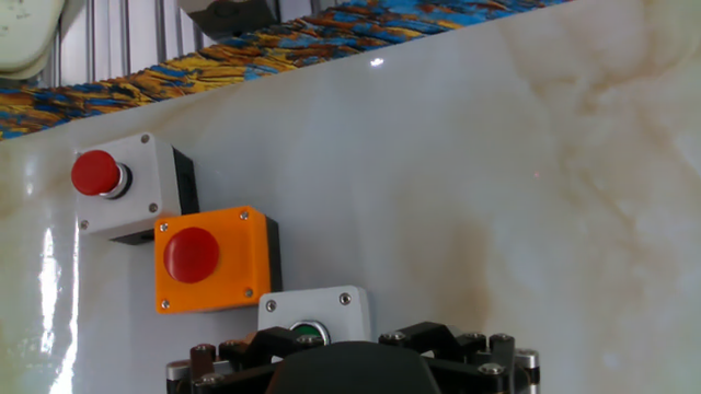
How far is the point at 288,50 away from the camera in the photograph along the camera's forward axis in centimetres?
47.3

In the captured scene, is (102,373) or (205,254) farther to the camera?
(102,373)

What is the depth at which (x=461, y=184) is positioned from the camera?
0.416 metres

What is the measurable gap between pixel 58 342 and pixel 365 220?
301 mm

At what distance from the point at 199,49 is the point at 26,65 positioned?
0.599ft

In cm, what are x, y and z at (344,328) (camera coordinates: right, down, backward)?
(-0.7, 8.4, -33.3)

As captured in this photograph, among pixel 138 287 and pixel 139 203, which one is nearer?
pixel 139 203

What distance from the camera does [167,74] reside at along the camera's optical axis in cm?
49.2

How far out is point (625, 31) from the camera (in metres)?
0.420

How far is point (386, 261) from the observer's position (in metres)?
0.413

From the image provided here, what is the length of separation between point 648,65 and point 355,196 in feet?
0.874

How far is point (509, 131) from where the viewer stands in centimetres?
41.9

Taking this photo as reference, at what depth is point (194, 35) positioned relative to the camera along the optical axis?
1.636 ft

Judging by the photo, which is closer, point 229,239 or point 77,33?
point 229,239

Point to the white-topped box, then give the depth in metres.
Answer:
(122, 188), 0.383 metres

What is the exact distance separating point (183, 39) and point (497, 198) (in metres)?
0.344

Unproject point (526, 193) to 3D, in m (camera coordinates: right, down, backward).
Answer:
(0.140, -0.009, -0.405)

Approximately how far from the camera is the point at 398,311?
40.2 cm
